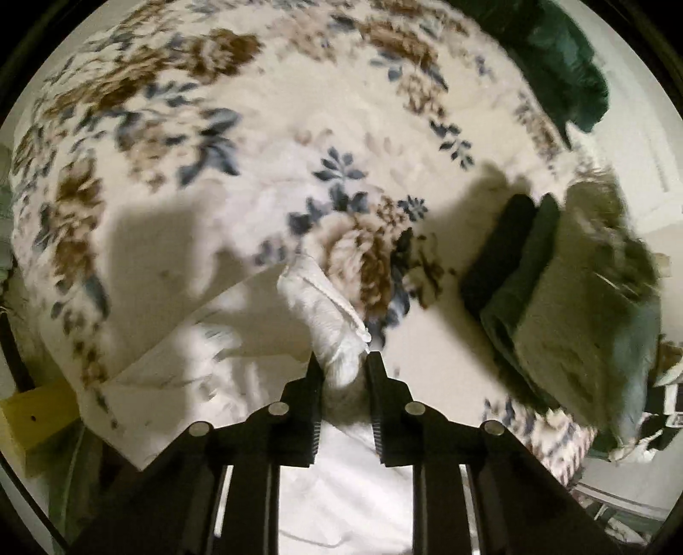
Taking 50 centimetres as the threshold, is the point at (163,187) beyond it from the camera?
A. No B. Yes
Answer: A. No
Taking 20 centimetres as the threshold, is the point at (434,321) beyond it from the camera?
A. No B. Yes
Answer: B. Yes
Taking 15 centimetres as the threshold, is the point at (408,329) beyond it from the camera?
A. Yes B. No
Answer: A. Yes
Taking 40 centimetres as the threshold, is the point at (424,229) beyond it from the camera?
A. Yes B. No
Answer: B. No
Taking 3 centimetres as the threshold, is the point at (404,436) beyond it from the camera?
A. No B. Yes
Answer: B. Yes
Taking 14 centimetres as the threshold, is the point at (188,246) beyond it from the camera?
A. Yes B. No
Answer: A. Yes
